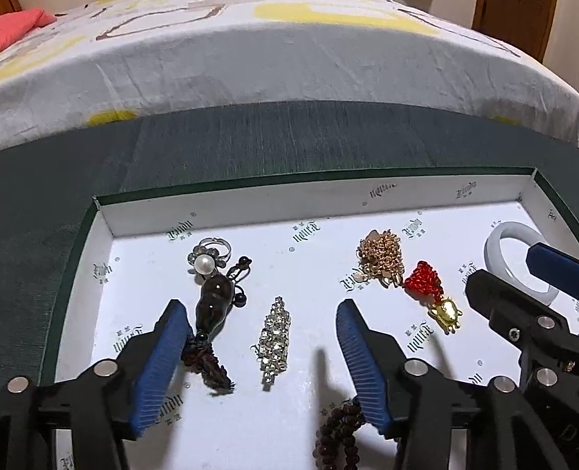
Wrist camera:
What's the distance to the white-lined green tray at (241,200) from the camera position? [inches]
7.0 inches
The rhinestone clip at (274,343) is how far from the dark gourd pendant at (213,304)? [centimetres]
3.4 centimetres
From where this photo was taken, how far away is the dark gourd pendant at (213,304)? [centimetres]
14.2 centimetres
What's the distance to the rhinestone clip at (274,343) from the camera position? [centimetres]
14.3 centimetres
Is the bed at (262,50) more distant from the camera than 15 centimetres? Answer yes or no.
yes
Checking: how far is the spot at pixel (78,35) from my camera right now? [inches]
16.8 inches
